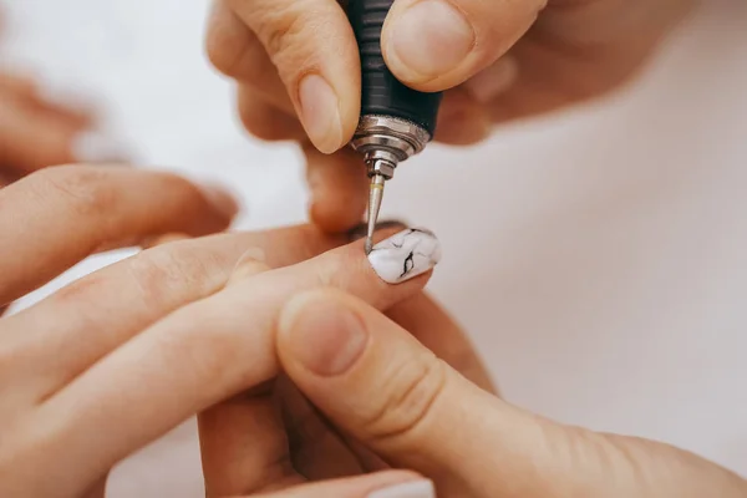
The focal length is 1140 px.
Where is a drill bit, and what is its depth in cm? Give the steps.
Location: (374, 208)
Opposite edges: (367, 253), (379, 174)
Apparent size = sqrt((379 - 367)^2 + (253 - 174)^2) = 80 px
Real size: about 1.6 cm
Distance = focal length * real size / apparent size = 1140 * 1.6 / 80 = 22.8 cm
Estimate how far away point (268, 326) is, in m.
0.215
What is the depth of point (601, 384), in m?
0.311
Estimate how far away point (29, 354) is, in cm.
21.4
